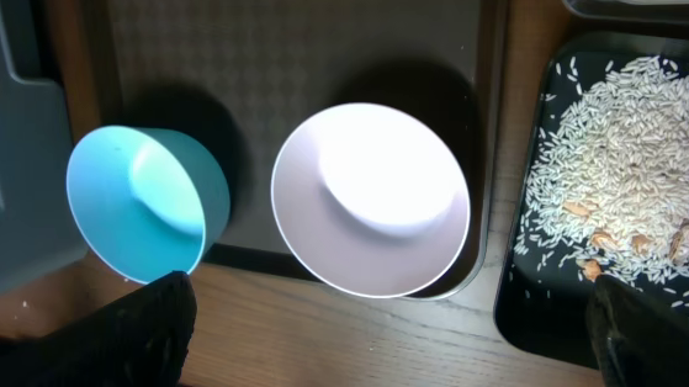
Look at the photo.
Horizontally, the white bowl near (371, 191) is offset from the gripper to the left.
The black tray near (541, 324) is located 20.9 centimetres from the end effector's fingertips.
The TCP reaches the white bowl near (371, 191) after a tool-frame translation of 1.1 centimetres left, 6.0 centimetres down and 16.9 centimetres forward.
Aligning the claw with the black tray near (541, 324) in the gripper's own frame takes 10.2 centimetres right and 13.4 centimetres down.
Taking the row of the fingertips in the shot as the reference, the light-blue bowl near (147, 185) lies above it.
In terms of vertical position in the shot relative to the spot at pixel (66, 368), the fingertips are further up.
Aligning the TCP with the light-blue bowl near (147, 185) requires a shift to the left.
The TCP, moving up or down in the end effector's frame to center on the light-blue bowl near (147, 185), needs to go 8.2 centimetres down.
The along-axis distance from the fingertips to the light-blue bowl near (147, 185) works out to 21.9 centimetres.
